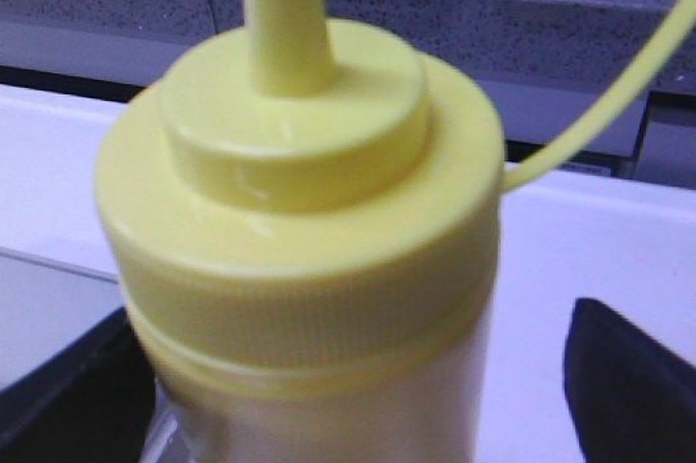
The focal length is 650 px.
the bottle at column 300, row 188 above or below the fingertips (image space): Above.
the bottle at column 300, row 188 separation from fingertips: 54 millimeters.
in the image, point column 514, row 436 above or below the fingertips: Below.
